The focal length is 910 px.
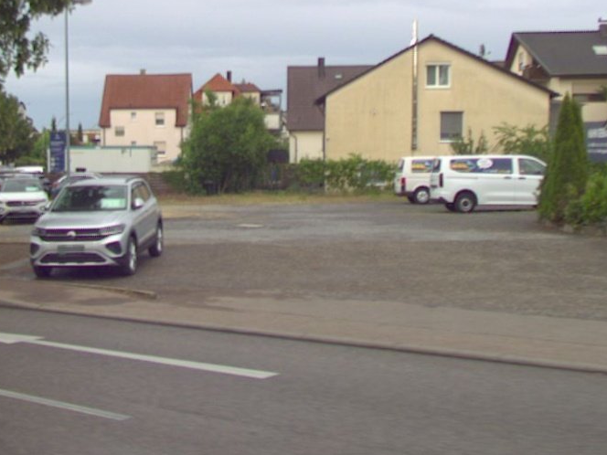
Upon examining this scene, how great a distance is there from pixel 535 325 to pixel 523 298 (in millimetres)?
2729

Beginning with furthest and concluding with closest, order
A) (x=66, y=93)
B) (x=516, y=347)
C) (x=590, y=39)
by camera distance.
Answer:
1. (x=590, y=39)
2. (x=66, y=93)
3. (x=516, y=347)

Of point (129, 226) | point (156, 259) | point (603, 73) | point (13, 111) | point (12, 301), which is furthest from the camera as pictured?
point (603, 73)

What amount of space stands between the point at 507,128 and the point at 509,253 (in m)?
33.9

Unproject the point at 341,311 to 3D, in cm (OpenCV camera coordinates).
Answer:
(41, 97, 1116)

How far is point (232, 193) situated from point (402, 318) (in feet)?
136

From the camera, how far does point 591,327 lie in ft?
33.1

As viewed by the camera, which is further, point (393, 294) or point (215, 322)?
point (393, 294)

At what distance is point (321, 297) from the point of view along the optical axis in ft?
41.4

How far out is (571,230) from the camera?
72.4 ft

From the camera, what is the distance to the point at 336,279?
14.6 metres

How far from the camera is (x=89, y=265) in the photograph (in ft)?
47.7

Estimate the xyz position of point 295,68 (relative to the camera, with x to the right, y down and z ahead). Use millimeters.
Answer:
(-793, -12601, 74767)

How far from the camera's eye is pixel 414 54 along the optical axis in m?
50.4

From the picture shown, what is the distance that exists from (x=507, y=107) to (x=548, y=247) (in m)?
32.6

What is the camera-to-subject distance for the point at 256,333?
947 cm

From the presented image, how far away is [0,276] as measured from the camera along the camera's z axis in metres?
15.6

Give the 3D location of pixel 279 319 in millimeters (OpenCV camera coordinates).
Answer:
(-302, 995, 10357)

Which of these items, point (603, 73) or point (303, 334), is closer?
point (303, 334)

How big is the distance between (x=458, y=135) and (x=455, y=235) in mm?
29596

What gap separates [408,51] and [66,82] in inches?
882

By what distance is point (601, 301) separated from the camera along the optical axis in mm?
12315

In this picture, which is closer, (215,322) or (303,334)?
(303,334)
